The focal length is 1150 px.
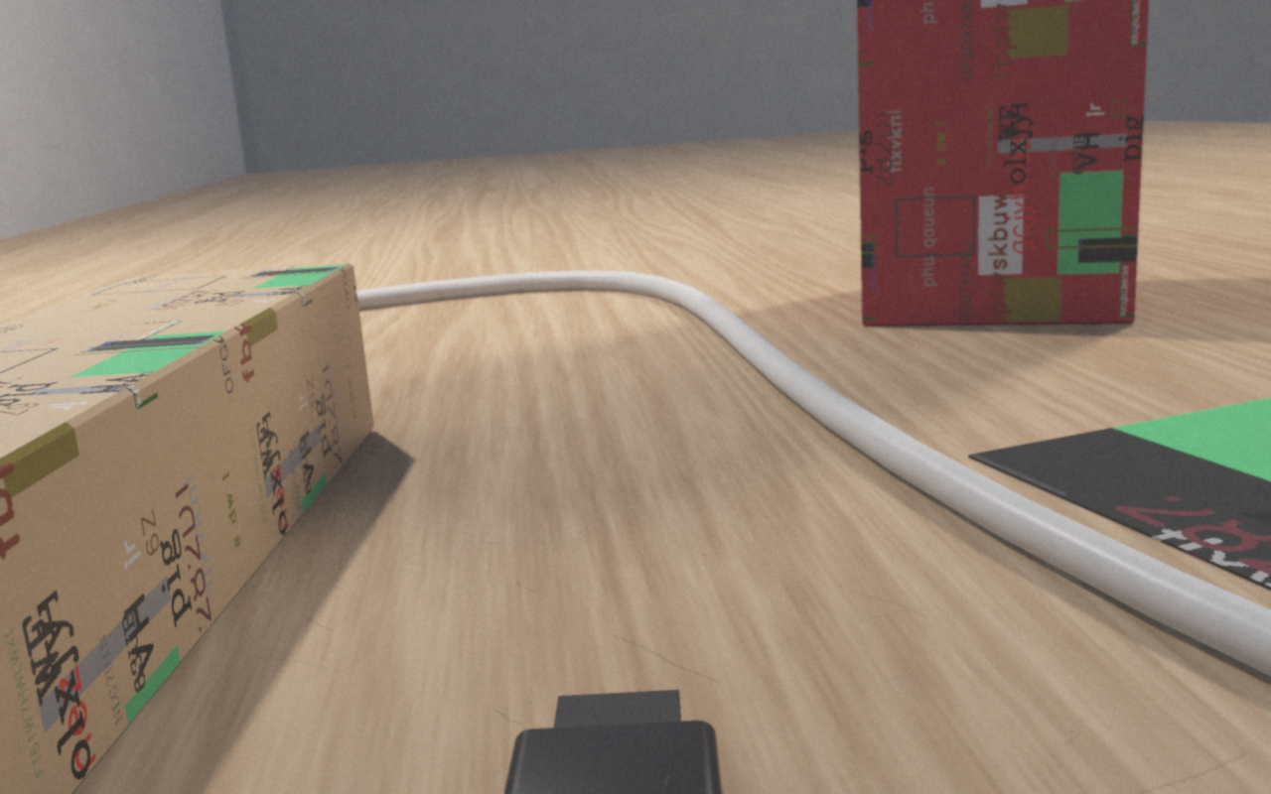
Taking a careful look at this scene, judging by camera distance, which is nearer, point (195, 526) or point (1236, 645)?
point (1236, 645)

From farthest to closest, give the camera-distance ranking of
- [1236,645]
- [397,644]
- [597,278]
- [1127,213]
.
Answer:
[597,278] → [1127,213] → [397,644] → [1236,645]

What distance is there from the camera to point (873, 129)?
0.31m

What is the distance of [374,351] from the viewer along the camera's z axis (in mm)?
332

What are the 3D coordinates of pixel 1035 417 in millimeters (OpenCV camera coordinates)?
(79, 4, 227)

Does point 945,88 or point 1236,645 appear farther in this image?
point 945,88

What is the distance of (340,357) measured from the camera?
22.6 centimetres

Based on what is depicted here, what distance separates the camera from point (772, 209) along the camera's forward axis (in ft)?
2.11

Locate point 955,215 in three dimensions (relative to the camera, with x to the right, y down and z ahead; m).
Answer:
(0.085, -0.048, 0.306)

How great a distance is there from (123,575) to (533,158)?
52.59 inches

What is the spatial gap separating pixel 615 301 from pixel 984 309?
0.13 meters

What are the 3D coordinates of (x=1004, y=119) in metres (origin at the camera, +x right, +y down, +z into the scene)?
(0.095, -0.071, 0.296)

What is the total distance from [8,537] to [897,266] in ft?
0.81

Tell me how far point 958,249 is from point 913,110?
0.127 ft

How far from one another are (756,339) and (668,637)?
146 mm

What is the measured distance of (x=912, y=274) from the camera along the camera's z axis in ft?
1.03

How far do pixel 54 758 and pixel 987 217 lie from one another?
256 millimetres

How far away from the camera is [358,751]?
124 millimetres

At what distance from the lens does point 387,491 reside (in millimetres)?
208

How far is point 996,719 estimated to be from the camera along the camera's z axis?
0.400 feet

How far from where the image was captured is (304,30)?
2.69 m

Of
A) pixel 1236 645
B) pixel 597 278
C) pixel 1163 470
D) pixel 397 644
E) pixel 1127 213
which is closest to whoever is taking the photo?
pixel 1236 645

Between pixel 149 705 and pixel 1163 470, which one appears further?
pixel 1163 470
